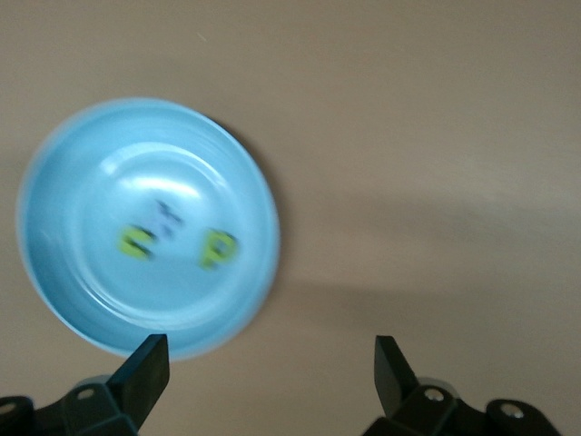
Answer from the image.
Q1. What depth would a depth sensor at the camera report for the spot at (521, 282) (mm)? No need to be exact.
A1. approx. 289 millimeters

Q2. How much distance separates the camera from the spot at (400, 264) (mm)? No need to be exact.
A2. approx. 290 millimeters

Q3. Along the viewing direction, how far away is the spot at (423, 377) (mm)? No need to be exact.
A3. approx. 301 millimeters

